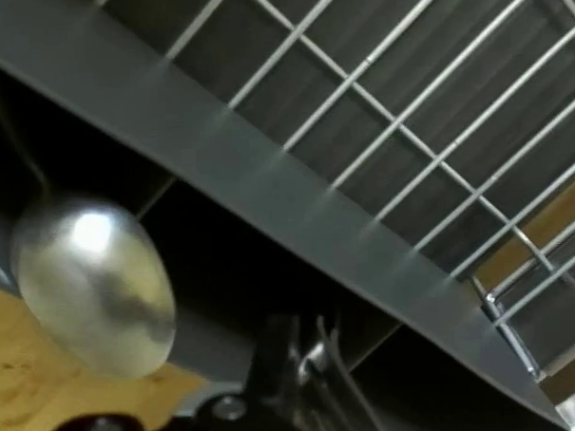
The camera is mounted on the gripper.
how far behind the spoon seen at (x=97, y=291), depth-wise, is point (x=429, y=289)? Round it. Tell me briefly.
=> Roughly 11 cm farther from the camera.
what is distance of point (x=32, y=417) to the camera
Round it. Tell me briefly.
=> Roughly 42 cm.
How far into the scene is point (x=367, y=55), counting from the camera? Round it. Tell me briefly.
=> 29 cm.
Out of point (x=307, y=249) and point (x=334, y=84), which is closer in? Tell me briefly.
=> Point (x=307, y=249) is closer to the camera.
